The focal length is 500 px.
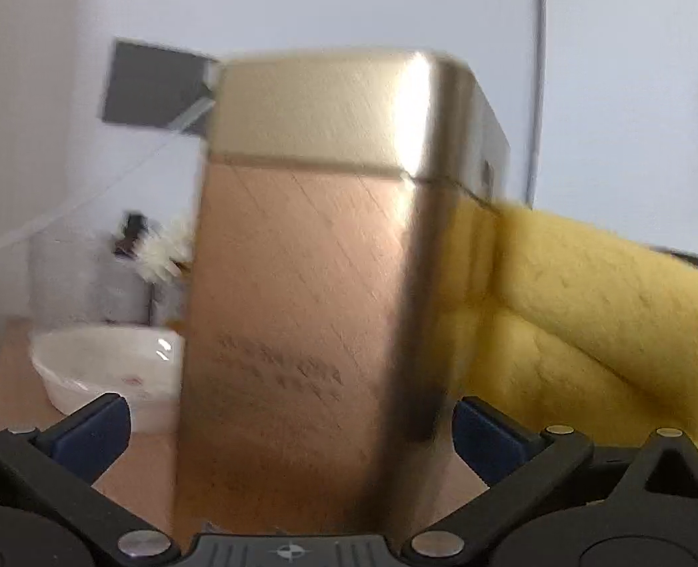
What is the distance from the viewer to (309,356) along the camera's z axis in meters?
0.11

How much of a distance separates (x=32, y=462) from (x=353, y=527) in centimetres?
7.6

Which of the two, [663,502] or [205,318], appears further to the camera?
[205,318]

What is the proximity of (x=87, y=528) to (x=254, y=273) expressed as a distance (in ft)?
0.22

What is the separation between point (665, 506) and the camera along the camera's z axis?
6.3 centimetres

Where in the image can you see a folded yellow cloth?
[597,328]

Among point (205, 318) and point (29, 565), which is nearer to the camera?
point (29, 565)

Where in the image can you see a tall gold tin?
[311,301]

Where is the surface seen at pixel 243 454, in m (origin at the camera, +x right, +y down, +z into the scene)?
(-0.026, 0.042, 0.117)

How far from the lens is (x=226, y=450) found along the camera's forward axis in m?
0.12

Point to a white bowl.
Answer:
(111, 368)

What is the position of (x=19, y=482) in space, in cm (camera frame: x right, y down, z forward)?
(-5.6, 3.5, 6.8)

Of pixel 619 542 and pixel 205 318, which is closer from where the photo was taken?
pixel 619 542

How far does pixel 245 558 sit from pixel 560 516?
46 millimetres

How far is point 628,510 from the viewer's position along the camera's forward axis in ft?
0.21

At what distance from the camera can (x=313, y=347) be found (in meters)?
0.11

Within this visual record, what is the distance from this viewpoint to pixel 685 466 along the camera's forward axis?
75 millimetres

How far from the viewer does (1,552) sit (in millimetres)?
48

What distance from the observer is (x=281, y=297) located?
111 mm
